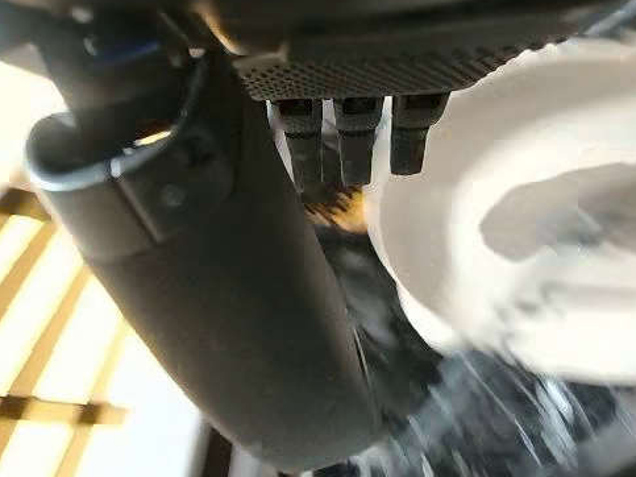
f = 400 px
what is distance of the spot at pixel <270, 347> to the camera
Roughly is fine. 0.07 metres
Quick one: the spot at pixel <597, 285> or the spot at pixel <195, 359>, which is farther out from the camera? The spot at pixel <597, 285>
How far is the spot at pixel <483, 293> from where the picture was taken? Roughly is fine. 0.30 metres
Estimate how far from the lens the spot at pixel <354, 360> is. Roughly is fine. 0.09 metres
